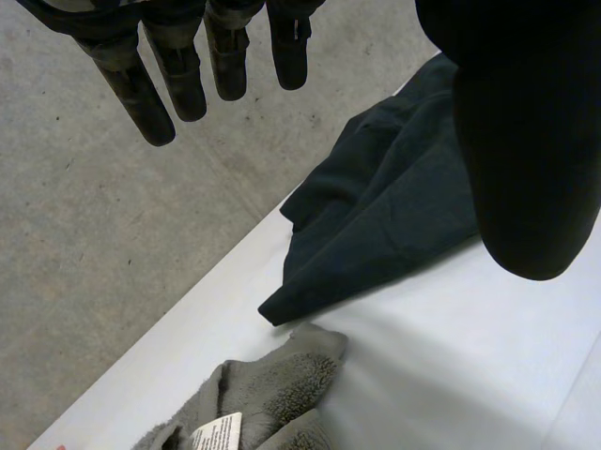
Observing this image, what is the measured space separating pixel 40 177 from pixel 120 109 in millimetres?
148

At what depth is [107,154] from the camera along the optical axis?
54.4cm

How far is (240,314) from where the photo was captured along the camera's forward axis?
0.432m

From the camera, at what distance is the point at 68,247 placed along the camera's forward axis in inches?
20.65

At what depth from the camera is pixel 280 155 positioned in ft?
2.227

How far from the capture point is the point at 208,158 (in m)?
0.615

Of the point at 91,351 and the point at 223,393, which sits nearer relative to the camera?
the point at 223,393

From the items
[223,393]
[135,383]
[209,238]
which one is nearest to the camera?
[223,393]

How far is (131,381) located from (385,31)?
2.629 feet

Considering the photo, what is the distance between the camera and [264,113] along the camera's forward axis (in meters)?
0.660

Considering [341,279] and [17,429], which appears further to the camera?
[17,429]

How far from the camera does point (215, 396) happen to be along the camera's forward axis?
263 millimetres

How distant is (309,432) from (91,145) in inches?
20.28

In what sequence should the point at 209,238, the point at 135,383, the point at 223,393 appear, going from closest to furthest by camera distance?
the point at 223,393, the point at 135,383, the point at 209,238

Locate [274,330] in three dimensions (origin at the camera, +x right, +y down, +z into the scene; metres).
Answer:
(-0.026, 0.101, 0.362)

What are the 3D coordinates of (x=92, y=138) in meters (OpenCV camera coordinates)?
(-0.305, -0.131, 0.534)

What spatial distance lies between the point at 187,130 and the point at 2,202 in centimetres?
27.1

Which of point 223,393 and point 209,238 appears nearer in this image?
point 223,393

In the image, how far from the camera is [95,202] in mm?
538

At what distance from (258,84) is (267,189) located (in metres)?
0.187

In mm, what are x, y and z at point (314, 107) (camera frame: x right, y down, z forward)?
(24, -233, 709)

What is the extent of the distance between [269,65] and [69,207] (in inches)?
15.97

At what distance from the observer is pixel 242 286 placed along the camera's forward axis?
1.611 ft
